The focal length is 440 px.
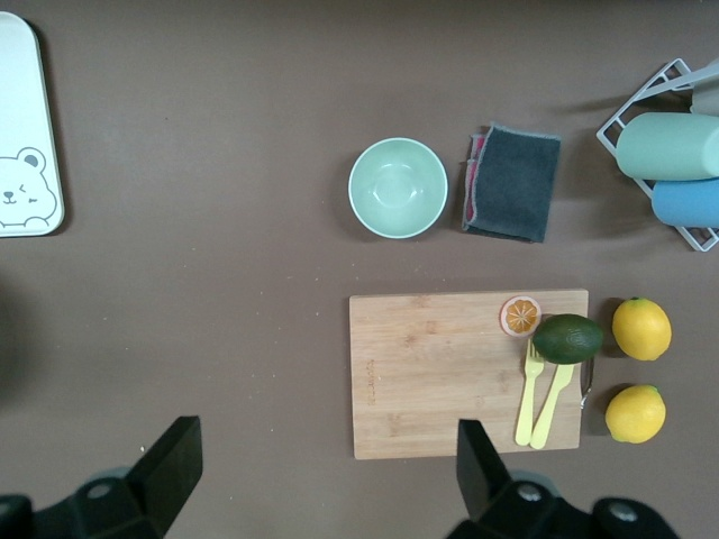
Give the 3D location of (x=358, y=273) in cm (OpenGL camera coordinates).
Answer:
(-0.5, -0.3, -59.1)

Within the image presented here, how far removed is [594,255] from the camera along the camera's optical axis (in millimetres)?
597

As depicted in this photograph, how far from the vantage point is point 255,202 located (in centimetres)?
57.3

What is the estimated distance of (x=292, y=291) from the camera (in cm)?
59.2

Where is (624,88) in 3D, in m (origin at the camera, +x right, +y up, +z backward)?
(0.343, 0.240, -0.564)

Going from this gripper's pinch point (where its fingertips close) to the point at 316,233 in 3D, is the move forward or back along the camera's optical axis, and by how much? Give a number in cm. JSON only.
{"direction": "forward", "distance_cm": 41.7}

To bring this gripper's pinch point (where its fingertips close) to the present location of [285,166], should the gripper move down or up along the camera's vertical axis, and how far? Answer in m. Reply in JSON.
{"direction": "up", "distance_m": 0.196}

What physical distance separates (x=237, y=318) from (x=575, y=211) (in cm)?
48.3

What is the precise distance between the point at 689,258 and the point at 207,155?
2.205 feet

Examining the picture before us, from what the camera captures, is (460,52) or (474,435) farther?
(460,52)

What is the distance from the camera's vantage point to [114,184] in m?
0.564

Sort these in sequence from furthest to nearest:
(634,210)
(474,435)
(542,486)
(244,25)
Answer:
(634,210)
(244,25)
(474,435)
(542,486)

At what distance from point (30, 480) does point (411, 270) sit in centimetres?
62.5

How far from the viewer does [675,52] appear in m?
0.559

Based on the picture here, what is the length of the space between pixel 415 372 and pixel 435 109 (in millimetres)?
353

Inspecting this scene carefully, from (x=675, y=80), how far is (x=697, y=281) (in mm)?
277

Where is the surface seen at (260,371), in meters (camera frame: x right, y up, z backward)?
(-0.143, -0.140, -0.608)

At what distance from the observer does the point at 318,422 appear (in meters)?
0.622

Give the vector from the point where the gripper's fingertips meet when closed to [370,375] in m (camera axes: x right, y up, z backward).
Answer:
(0.022, -0.085, -0.438)

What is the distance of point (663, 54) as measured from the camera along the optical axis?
55.9 centimetres

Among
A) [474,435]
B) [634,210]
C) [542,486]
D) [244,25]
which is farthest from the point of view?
[634,210]

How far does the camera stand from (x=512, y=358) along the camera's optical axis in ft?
1.974

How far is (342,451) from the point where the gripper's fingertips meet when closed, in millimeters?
509

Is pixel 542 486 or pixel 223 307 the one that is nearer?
pixel 542 486

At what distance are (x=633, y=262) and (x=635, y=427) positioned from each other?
224mm

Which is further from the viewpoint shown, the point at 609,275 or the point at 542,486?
the point at 609,275

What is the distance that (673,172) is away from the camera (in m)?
0.476
